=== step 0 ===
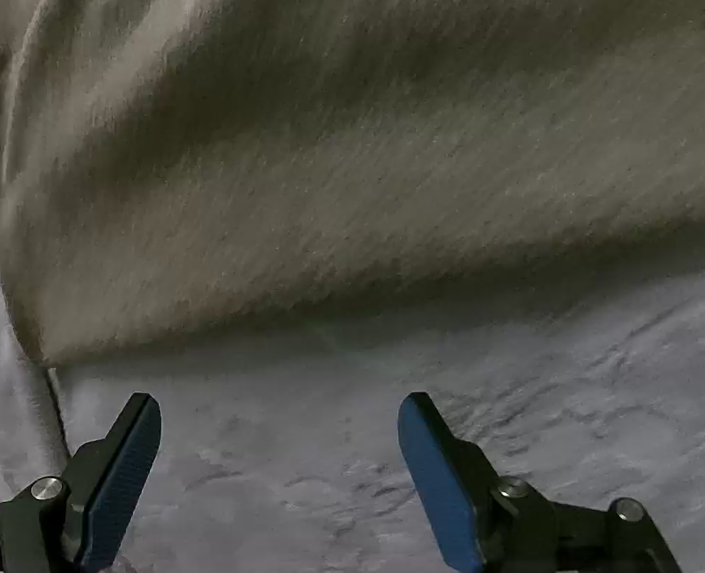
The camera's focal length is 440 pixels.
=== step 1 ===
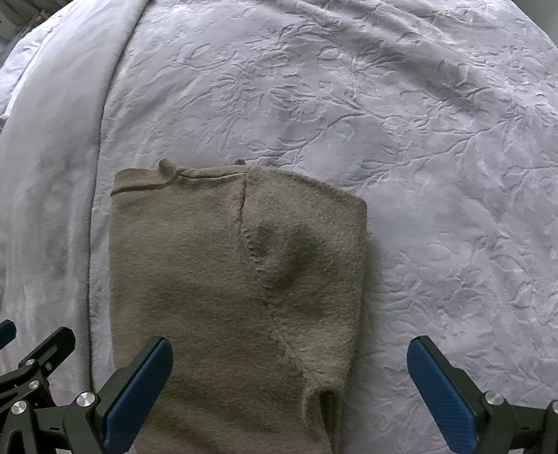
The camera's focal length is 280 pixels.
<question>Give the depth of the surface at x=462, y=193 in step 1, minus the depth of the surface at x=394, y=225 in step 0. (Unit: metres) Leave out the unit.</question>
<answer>0.106</answer>
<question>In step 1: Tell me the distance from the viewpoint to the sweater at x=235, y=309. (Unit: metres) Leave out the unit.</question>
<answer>0.205</answer>
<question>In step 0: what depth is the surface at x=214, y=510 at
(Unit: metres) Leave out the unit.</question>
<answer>0.187</answer>
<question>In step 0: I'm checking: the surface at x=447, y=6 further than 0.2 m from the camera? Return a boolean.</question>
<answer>false</answer>
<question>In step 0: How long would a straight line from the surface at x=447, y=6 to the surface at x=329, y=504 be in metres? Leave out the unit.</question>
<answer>0.178</answer>
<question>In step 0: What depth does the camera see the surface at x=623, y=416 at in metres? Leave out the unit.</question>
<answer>0.119</answer>
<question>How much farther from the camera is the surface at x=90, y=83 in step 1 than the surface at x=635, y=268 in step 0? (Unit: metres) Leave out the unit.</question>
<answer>0.241</answer>
